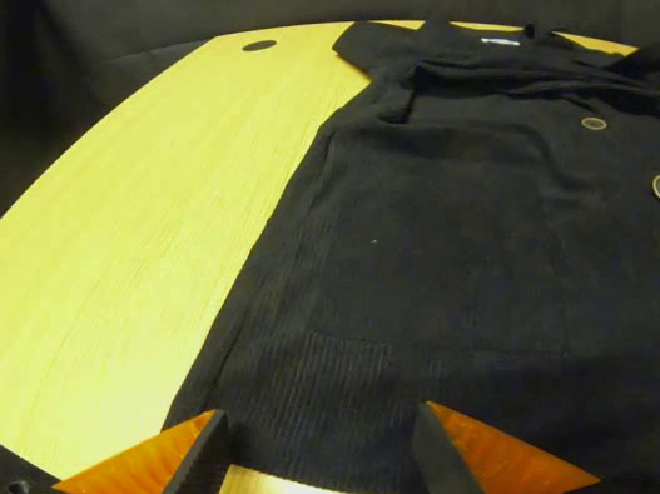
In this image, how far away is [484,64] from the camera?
0.960 feet

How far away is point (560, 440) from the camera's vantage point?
109mm

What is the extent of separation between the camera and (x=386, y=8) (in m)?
0.592

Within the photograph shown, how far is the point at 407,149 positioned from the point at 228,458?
21.7 cm

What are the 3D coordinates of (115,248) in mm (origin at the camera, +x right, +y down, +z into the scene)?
(-133, 1, 222)

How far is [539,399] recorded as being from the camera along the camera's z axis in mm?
123

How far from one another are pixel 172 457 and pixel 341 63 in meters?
0.444

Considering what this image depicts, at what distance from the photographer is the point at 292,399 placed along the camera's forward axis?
0.140 m

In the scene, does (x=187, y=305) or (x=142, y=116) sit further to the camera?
(x=142, y=116)

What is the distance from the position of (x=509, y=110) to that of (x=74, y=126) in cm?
86.4

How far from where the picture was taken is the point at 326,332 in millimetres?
160

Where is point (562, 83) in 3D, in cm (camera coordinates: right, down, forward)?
(20.2, -16.1, 27.3)

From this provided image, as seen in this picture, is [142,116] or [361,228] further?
[142,116]

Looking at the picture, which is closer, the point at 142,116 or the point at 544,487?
the point at 544,487

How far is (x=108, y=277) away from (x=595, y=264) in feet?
0.854

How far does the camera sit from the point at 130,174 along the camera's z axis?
11.29 inches

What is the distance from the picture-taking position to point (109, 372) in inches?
6.18
